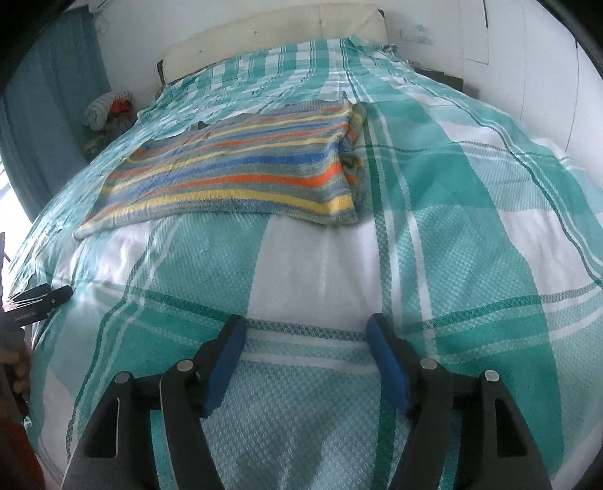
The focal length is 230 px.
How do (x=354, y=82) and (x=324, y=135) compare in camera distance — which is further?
(x=354, y=82)

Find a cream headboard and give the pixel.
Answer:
(271, 34)

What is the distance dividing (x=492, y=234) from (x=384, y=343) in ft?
0.33

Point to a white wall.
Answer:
[528, 75]

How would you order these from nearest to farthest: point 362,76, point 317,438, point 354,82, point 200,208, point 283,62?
point 317,438 < point 200,208 < point 354,82 < point 362,76 < point 283,62

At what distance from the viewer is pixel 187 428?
0.04 meters

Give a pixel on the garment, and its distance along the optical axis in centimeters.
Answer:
[241,166], 19.1 centimeters

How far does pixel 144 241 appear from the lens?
15.1cm

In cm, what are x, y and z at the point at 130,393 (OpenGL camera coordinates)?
(-5.7, -4.4, -5.0)

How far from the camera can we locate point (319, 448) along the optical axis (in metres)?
0.06

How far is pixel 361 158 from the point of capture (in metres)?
0.18

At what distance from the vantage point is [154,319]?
104 mm

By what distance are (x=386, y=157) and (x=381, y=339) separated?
0.16 metres

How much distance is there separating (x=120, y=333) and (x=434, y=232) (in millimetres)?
192

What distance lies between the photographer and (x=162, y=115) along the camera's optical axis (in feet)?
3.24

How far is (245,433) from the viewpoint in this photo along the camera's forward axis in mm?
67

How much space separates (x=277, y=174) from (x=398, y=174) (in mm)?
93

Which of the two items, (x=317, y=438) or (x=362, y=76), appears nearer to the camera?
(x=317, y=438)

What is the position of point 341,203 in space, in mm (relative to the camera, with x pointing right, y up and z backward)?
(22, 33, -139)

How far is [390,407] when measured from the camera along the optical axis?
68mm
